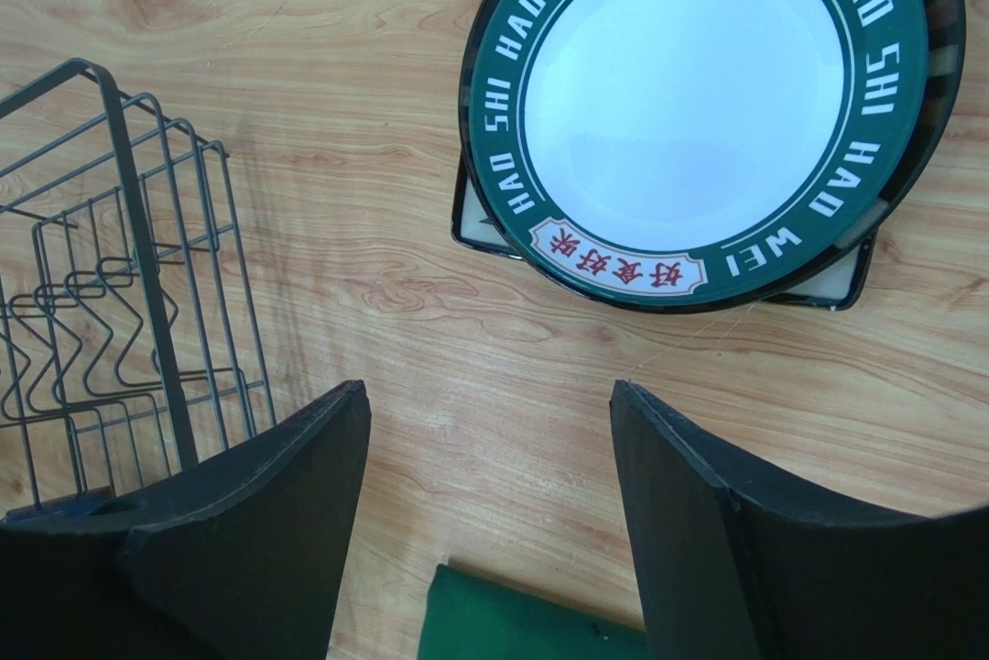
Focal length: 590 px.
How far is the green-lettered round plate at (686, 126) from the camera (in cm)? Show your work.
Actual size ≈ 19.5 cm
Edge pixels: (465, 155), (900, 155)
Apparent size = 900 - 465 = 435 px
Distance = focal length × actual size / apparent size = 590 × 19.5 / 435 = 26.4 cm
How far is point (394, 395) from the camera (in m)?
0.382
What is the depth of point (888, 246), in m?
0.278
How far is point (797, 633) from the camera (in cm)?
6.2
